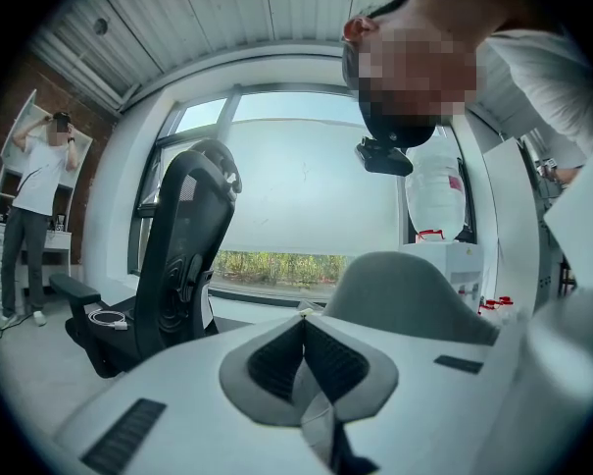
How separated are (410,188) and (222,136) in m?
1.542

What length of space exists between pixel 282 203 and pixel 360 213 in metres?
0.604

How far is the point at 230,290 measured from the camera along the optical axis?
1.058 metres

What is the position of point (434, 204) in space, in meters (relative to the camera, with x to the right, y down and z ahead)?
(0.552, -0.136, 0.454)

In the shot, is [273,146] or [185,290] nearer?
[185,290]

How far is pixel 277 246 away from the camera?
3.602 feet

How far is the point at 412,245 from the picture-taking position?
52.9cm

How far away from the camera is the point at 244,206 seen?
1140 mm

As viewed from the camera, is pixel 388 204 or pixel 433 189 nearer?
pixel 433 189

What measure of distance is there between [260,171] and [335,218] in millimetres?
724

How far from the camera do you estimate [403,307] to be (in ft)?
0.896

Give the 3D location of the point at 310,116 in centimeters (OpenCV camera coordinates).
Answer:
(12.4, -115.0, 117.5)

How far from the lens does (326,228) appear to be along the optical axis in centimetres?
108.8

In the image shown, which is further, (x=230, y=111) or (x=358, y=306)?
(x=230, y=111)

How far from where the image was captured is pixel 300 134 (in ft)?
3.801

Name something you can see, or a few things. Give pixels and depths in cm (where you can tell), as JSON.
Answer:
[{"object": "person", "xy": [30, 206]}, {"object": "black chair", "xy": [181, 254], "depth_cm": 41.1}, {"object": "big window", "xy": [301, 185]}]

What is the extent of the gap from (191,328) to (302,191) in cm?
105.8

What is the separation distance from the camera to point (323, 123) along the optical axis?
3.798 feet
